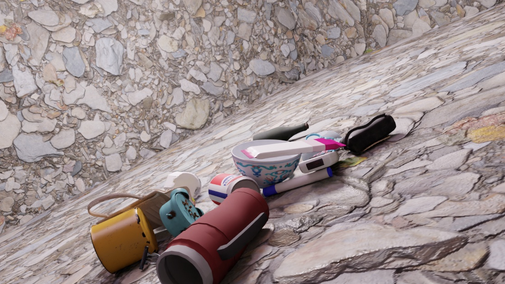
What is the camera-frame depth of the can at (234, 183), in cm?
83.8
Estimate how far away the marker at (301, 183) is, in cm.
80.5
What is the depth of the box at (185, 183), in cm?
110.3
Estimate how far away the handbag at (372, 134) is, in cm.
86.1
